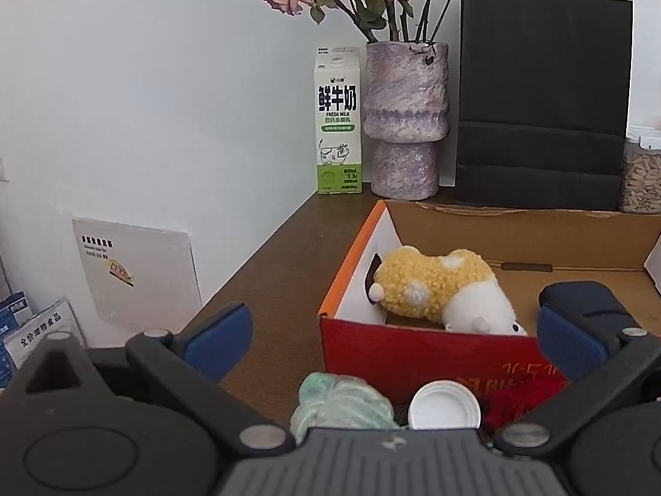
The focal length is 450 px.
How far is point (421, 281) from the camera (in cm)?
36.0
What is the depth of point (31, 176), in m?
0.995
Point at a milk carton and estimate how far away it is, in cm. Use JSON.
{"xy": [337, 65], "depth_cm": 67.2}
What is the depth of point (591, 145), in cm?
61.9
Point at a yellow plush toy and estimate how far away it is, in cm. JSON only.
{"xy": [454, 290], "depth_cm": 35.5}
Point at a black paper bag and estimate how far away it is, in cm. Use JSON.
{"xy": [544, 63], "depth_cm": 60.6}
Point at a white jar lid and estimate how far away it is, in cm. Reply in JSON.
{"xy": [440, 404], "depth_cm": 23.7}
